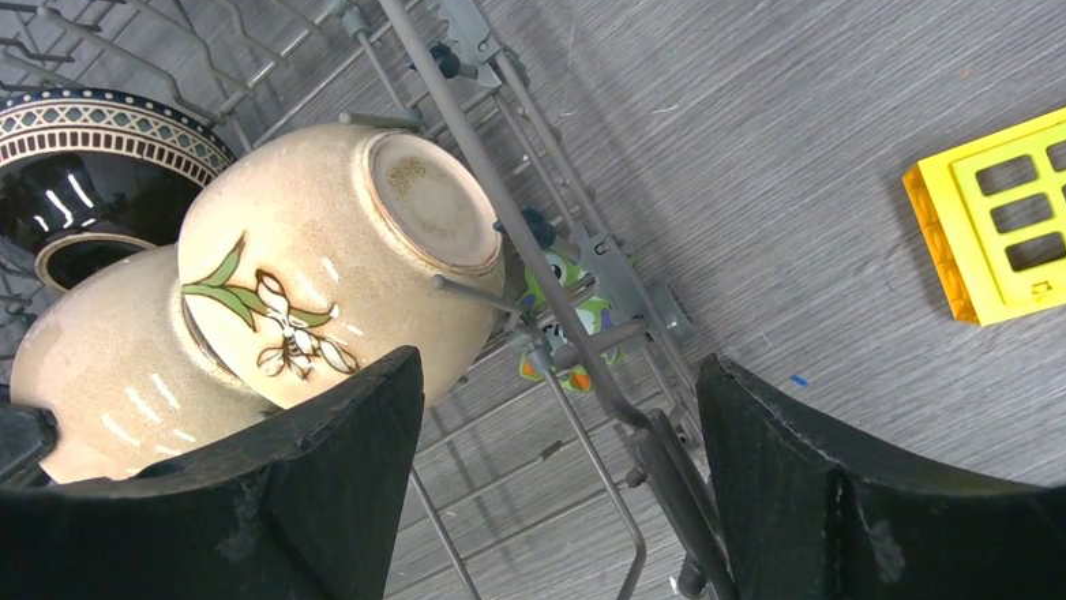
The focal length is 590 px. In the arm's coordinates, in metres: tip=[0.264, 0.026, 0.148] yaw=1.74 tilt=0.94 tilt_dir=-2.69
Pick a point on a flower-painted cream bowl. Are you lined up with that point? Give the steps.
Flower-painted cream bowl: pixel (346, 213)
Going straight down, the gripper lands at: (666, 336)
Gap right in the picture ≈ -0.072 m
Gap up in the picture ≈ 0.043 m
Picture right, in the arm's axes = (cos(yaw), sin(yaw)) = (cos(1.74), sin(1.74)) = (-0.168, 0.986)
Picture up, in the arm's axes = (-sin(yaw), cos(yaw)) = (-0.986, -0.168)
Move = gap right * picture right + gap up * picture up = -0.072 * (-0.168, 0.986) + 0.043 * (-0.986, -0.168) = (-0.030, -0.078) m
Goal = tip + move = (0.264, 0.026) + (-0.030, -0.078) = (0.234, -0.052) m
Length of the move = sqrt((-0.030)^2 + (-0.078)^2) = 0.084 m
Lined up (within 0.02 m)? 0.084 >= 0.02, so no
